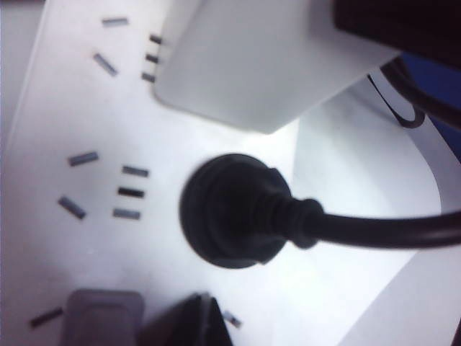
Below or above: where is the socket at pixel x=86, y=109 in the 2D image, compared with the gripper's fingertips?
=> In the 2D image, the socket at pixel x=86, y=109 is above the gripper's fingertips.
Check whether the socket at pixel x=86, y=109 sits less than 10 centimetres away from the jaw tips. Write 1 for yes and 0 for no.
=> 1
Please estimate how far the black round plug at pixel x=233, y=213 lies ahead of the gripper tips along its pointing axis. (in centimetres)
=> The black round plug at pixel x=233, y=213: 1.4 centimetres.
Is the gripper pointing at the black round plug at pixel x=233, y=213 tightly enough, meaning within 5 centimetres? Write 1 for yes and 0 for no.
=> 1
